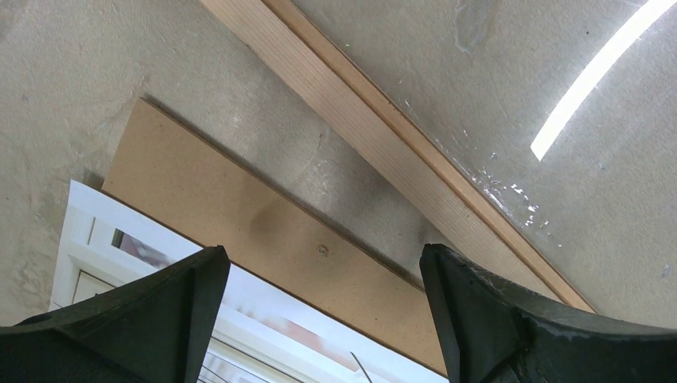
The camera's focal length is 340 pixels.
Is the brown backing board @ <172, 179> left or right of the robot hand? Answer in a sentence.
The brown backing board @ <172, 179> lies to the gripper's left.
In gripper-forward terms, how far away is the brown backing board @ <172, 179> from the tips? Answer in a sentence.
The forward distance from the fingertips along the gripper's axis to the brown backing board @ <172, 179> is 0.033 m.
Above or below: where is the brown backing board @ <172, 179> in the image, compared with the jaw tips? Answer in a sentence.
In the image, the brown backing board @ <172, 179> is above the jaw tips.
